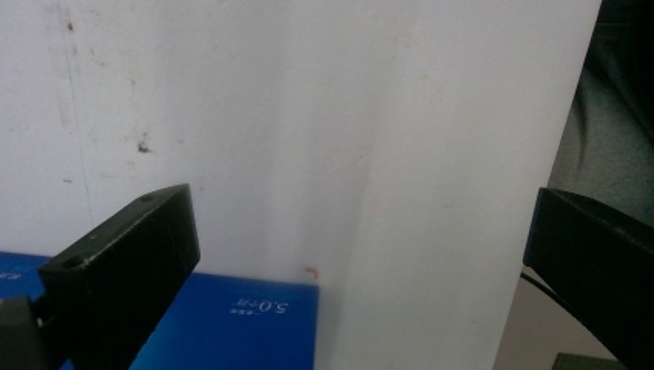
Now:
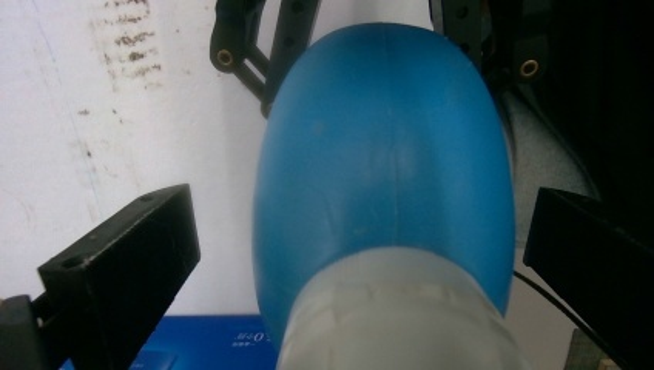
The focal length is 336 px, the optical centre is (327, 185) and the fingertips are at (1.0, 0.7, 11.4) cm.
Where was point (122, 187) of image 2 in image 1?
[111, 82]
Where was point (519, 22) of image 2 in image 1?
out of view
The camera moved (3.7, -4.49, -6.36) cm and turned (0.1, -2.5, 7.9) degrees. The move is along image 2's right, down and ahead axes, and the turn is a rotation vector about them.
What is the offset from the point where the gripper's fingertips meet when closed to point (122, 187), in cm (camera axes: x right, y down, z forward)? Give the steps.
Same point in image 1: (111, 82)
Lens distortion: small
With the camera's turn undone = (111, 82) rotated by (-0.1, 2.5, -7.9) degrees = (120, 114)
Shift in y = 114 - 187 = -73 px
Pixels from centre = 114 - 185 = -71 px
Depth = (focal length × move down - pixels from centre × move ahead) / shift = (336 × (-4.49) - (-71) × (-6.36)) / (-73) = (-1508.64 - 451.56) / (-73) = -1960.2 / (-73) = 26.9 cm
Right of the camera ≈ -16.6 cm
Down from the camera ≈ 0.2 cm
From the fingertips = (right, down, depth) - fingertips = (-16.6, 0.2, 26.9) - (1.0, 0.7, 11.4) = (-17.6, -0.5, 15.5) cm
Between the fingers? no
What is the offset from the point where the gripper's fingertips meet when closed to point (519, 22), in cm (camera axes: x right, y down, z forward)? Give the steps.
Same point in image 1: out of view, so can't triangulate
Estimated depth ≈ 9.6 cm
Right of the camera = (x - centre x) × depth / focal length = (519 - 327) × 9.6 / 336 = 5.5 cm
Down from the camera = (y - centre y) × depth / focal length = (22 - 185) × 9.6 / 336 = -4.7 cm
From the fingertips = (right, down, depth) - fingertips = (5.5, -4.7, 9.6) - (1.0, 0.7, 11.4) = (4.5, -5.4, -1.8) cm
Between the fingers? no
